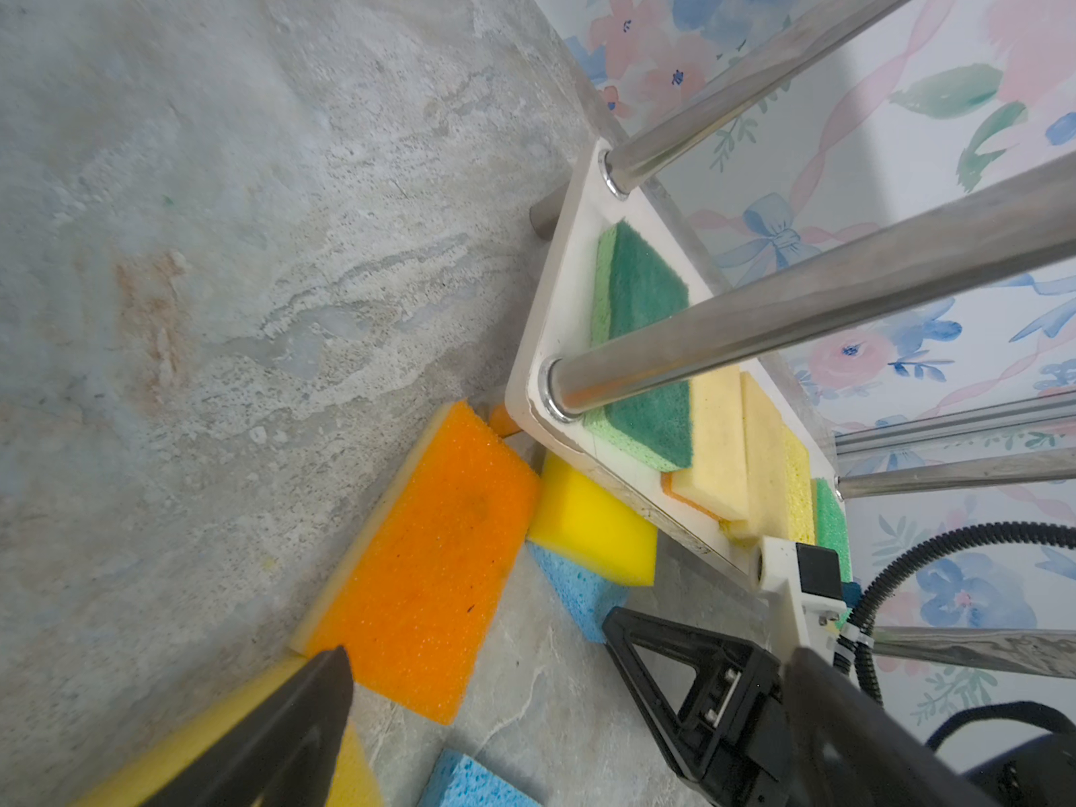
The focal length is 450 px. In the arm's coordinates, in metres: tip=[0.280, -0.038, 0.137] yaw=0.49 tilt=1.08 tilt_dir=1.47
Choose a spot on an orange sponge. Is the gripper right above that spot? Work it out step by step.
Orange sponge: pixel (408, 600)
Where the gripper would land: (326, 641)
Offset right in the picture ~ 0.023 m
Offset up in the picture ~ 0.014 m
Picture right, in the arm's axes = (cos(yaw), sin(yaw)) = (cos(0.49), sin(0.49)) = (0.882, 0.471)
Picture up, in the arm's axes = (-sin(yaw), cos(yaw)) = (-0.471, 0.882)
Move = offset right * picture right + offset up * picture up = 0.023 * (0.882, 0.471) + 0.014 * (-0.471, 0.882) = (0.014, 0.023) m
Goal = tip + move = (0.280, -0.038) + (0.014, 0.023) = (0.294, -0.015) m
Distance to move = sqrt(0.014**2 + 0.023**2) = 0.027 m
Lined up (within 0.02 m)? 0.027 >= 0.02, so no
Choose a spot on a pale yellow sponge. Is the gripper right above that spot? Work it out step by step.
Pale yellow sponge: pixel (587, 528)
Where the gripper would land: (326, 641)
Offset right in the picture ~ 0.112 m
Offset up in the picture ~ 0.047 m
Picture right, in the arm's axes = (cos(yaw), sin(yaw)) = (cos(0.49), sin(0.49)) = (0.882, 0.471)
Picture up, in the arm's axes = (-sin(yaw), cos(yaw)) = (-0.471, 0.882)
Move = offset right * picture right + offset up * picture up = 0.112 * (0.882, 0.471) + 0.047 * (-0.471, 0.882) = (0.077, 0.094) m
Goal = tip + move = (0.280, -0.038) + (0.077, 0.094) = (0.357, 0.056) m
Distance to move = sqrt(0.077**2 + 0.094**2) = 0.122 m
Lined up (within 0.02 m)? 0.122 >= 0.02, so no
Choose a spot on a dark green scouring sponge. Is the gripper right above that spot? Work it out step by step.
Dark green scouring sponge: pixel (641, 292)
Where the gripper would land: (326, 641)
Offset right in the picture ~ 0.104 m
Offset up in the picture ~ 0.159 m
Picture right, in the arm's axes = (cos(yaw), sin(yaw)) = (cos(0.49), sin(0.49)) = (0.882, 0.471)
Picture up, in the arm's axes = (-sin(yaw), cos(yaw)) = (-0.471, 0.882)
Move = offset right * picture right + offset up * picture up = 0.104 * (0.882, 0.471) + 0.159 * (-0.471, 0.882) = (0.017, 0.189) m
Goal = tip + move = (0.280, -0.038) + (0.017, 0.189) = (0.297, 0.151) m
Distance to move = sqrt(0.017**2 + 0.189**2) = 0.190 m
Lined up (within 0.02 m)? 0.190 >= 0.02, so no
